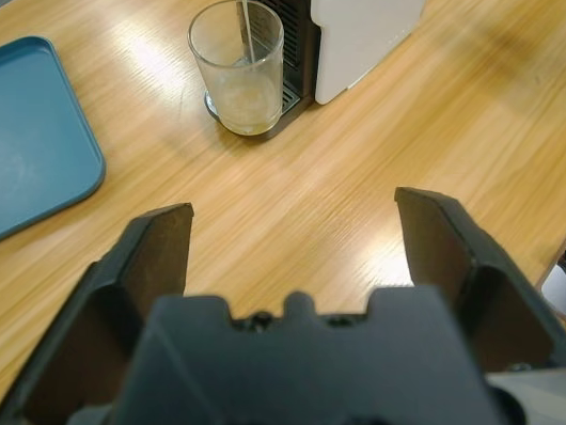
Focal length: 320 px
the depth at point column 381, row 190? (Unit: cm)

31.4 centimeters

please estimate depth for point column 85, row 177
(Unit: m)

0.319 meters

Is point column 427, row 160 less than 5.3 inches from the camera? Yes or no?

no

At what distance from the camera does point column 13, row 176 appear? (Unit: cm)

32.1 centimeters

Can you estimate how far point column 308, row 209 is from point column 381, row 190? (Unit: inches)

3.0 inches

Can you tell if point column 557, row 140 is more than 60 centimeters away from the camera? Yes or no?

no

